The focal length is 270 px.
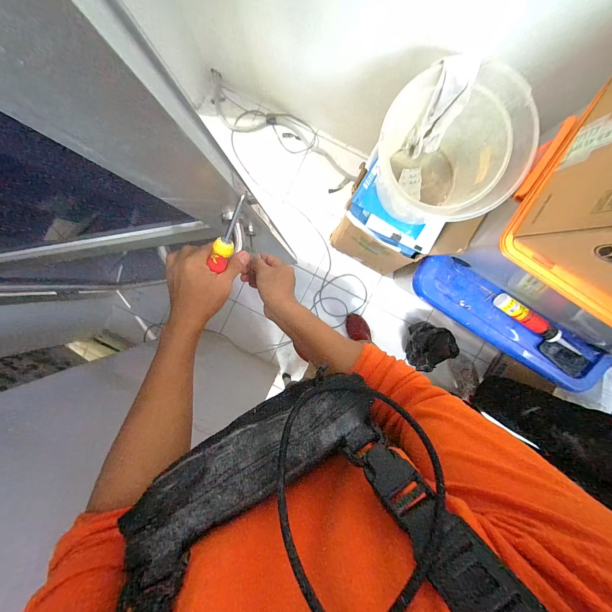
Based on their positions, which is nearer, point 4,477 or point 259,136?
point 4,477

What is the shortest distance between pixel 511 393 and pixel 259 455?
3.918ft

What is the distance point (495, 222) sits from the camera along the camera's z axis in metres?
0.735

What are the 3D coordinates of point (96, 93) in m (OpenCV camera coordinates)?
(-0.111, -0.113, 0.143)

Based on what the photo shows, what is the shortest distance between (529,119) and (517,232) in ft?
0.706

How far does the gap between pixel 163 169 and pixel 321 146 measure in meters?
1.202

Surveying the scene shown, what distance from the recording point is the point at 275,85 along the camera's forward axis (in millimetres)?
1173

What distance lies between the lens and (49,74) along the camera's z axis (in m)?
0.128

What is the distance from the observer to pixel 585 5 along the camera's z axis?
1.637 feet

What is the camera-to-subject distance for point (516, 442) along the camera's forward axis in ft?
0.809

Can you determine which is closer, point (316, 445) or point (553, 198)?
point (316, 445)

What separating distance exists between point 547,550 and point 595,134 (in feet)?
2.072

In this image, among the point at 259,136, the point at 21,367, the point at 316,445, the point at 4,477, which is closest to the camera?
the point at 316,445

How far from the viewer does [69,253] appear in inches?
43.92

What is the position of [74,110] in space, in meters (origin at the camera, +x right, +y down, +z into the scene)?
(-0.131, -0.111, 0.152)

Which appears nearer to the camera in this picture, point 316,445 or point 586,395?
point 316,445

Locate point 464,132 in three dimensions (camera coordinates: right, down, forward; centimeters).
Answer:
(38.1, -41.8, 64.6)

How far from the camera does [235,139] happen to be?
1.254 meters

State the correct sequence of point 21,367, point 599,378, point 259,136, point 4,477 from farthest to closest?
point 259,136
point 21,367
point 599,378
point 4,477

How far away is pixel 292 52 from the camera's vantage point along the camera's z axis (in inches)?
42.07

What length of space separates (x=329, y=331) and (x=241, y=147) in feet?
3.987

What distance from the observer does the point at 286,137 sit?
1245 millimetres

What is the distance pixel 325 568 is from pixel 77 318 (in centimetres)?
150.6
